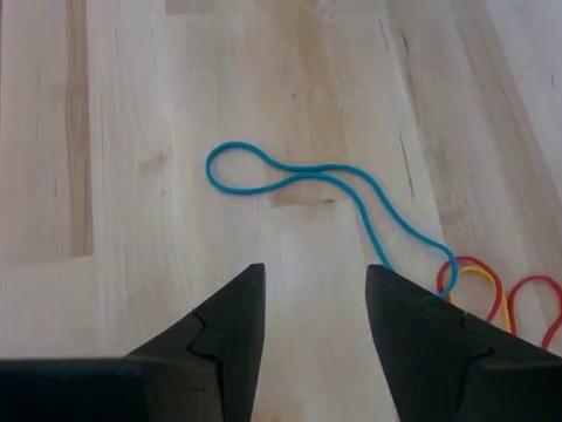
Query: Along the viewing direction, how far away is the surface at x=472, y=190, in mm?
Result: 208 millimeters
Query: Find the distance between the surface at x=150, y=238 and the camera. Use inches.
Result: 7.2 inches
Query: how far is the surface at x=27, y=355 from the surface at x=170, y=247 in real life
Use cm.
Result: 7.6 centimeters
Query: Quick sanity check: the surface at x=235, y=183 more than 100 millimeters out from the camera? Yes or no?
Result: yes
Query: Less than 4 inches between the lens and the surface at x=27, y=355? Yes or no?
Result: no
